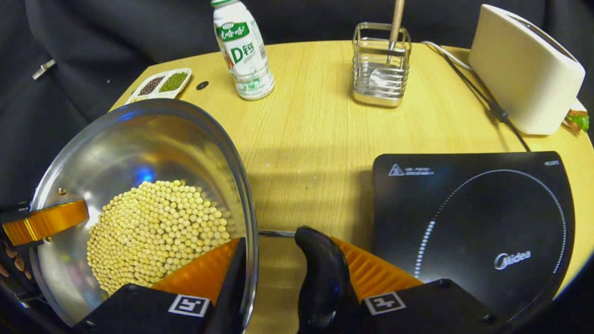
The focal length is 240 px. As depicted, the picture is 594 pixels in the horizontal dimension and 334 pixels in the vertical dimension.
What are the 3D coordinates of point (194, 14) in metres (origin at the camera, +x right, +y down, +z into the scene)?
(-0.282, -0.473, 0.457)

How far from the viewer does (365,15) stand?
458 mm

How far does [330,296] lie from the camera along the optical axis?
0.082m

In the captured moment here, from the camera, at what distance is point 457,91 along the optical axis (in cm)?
30.0

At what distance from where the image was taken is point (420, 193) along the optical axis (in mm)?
173

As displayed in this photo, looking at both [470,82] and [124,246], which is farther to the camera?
[470,82]

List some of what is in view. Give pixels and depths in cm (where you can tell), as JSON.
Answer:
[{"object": "black handle", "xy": [320, 289], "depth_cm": 8.7}, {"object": "wooden table", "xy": [318, 121], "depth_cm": 30.4}, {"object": "white appliance", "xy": [523, 67]}, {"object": "white bottle", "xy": [243, 46], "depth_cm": 26.4}, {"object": "black induction cooktop", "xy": [469, 221], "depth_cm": 14.6}, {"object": "steel pot", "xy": [139, 164], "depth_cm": 20.1}]

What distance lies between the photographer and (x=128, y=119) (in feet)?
0.560

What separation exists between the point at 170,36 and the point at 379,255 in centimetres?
76.5

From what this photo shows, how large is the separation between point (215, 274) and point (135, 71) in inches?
32.42

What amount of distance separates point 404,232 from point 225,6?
0.343m

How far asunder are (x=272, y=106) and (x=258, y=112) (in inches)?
0.95

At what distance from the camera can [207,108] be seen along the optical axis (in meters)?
0.359

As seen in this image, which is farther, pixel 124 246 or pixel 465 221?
pixel 124 246

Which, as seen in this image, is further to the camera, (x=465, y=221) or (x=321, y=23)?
(x=321, y=23)

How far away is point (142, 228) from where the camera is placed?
0.599 ft

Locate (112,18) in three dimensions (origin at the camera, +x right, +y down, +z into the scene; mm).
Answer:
(-560, -490, 375)

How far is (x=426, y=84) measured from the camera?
319 millimetres
